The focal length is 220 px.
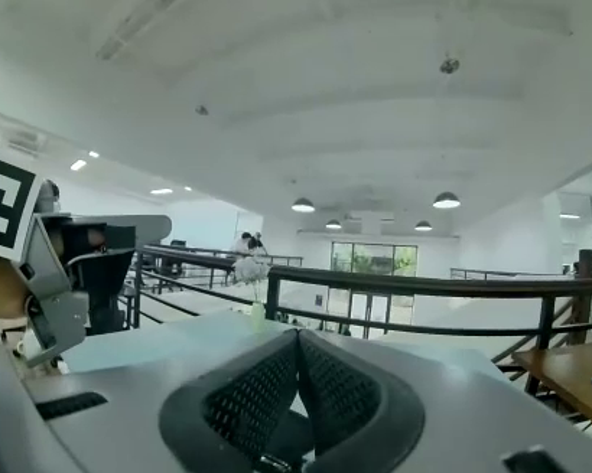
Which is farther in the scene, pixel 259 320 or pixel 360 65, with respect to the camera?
pixel 360 65

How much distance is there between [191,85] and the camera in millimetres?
2843

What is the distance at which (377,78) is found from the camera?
245.5 centimetres

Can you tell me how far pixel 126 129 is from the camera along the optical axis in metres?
2.529

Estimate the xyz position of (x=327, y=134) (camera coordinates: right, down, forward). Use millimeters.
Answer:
(598, -1975, 3956)

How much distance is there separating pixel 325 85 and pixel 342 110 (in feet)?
1.958

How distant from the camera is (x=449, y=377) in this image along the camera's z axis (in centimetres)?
52.2

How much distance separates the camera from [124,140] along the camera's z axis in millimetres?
2579

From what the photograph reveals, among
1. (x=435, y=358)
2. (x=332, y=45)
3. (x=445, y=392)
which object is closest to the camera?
(x=445, y=392)

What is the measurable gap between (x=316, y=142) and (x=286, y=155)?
899 millimetres

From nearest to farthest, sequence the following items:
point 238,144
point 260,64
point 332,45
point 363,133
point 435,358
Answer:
point 435,358
point 332,45
point 260,64
point 363,133
point 238,144

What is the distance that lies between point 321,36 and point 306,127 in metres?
1.884

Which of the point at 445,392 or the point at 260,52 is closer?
the point at 445,392

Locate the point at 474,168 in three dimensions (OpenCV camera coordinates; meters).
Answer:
(3.992, -1.502, 3.916)

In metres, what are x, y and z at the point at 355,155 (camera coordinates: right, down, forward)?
(1.299, -1.769, 4.452)

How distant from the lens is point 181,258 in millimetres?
1434

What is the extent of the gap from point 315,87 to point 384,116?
4.172 ft

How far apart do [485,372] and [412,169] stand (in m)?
4.963

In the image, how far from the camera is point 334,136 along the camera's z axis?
3.954 m

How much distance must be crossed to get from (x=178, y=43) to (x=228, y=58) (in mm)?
702

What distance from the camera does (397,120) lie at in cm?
321.0

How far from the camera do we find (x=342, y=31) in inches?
72.25

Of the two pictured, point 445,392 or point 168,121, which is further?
point 168,121
